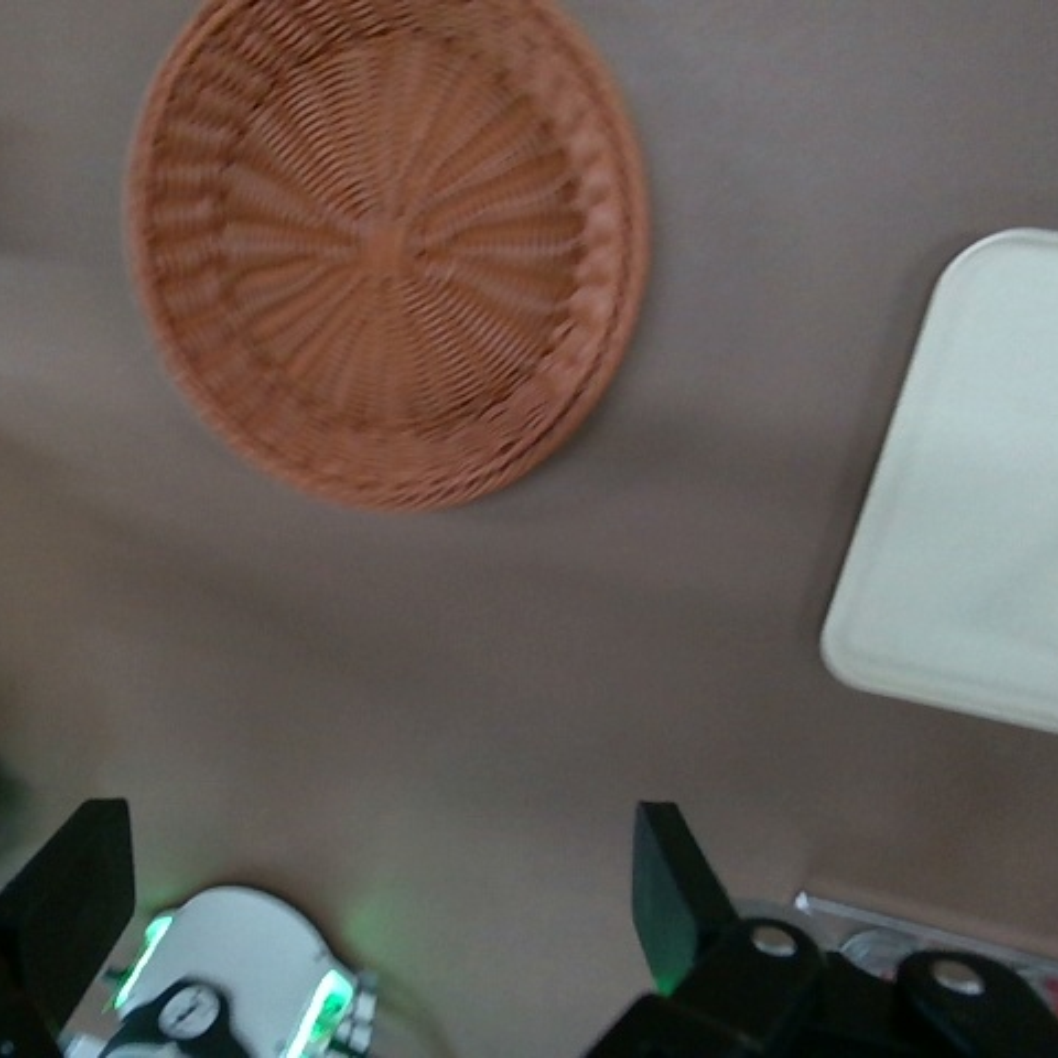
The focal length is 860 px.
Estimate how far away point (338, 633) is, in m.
0.607
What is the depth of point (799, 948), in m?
0.102
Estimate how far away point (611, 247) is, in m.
0.438
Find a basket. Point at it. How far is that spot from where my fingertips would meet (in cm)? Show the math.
Where the fingertips would meet: pixel (389, 814), depth ≈ 16.3 cm
Basket: pixel (391, 203), depth ≈ 48.4 cm
Forward = object depth − fingertip depth = 48.4 − 16.3 = 32.1 cm
Right of the fingertips ≈ -2.3 cm
Down from the fingertips ≈ -24.3 cm
Distance = √(forward² + right² + down²) = √(32.1² + (-2.3)² + (-24.3)²) = 40.3 cm
